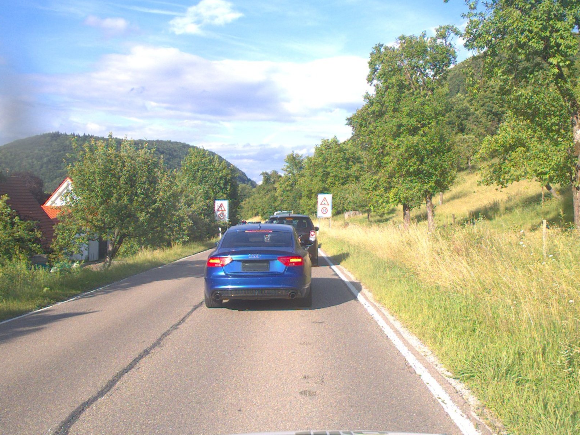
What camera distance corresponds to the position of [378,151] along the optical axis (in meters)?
29.2

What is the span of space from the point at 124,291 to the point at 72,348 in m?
6.19

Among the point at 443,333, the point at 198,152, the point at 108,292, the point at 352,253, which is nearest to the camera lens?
the point at 443,333

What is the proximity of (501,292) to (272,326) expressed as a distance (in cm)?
360

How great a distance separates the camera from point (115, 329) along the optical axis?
8.27 meters

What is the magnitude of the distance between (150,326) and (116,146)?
77.8 ft

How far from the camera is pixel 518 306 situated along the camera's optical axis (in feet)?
22.6

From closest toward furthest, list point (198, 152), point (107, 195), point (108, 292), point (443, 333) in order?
point (443, 333) < point (108, 292) < point (107, 195) < point (198, 152)

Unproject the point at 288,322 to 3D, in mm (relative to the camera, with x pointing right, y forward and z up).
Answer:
(-18, 8665, -1480)

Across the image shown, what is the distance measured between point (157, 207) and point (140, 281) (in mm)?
15280

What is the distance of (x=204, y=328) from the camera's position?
8.24 meters

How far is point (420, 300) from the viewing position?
9439 mm

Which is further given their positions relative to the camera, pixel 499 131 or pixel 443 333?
pixel 499 131

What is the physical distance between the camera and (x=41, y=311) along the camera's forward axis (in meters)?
10.7

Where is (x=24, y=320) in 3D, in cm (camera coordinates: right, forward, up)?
(-429, 964, -158)

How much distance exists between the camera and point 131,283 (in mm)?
14891

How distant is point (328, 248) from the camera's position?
2784 cm

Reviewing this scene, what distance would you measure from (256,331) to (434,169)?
701 inches

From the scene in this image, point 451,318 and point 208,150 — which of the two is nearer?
point 451,318

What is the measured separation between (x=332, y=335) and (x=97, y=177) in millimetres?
23353

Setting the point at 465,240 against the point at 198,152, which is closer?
the point at 465,240

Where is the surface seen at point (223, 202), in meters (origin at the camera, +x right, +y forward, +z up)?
(-6.19, 55.02, 1.33)

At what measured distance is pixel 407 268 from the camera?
14738mm
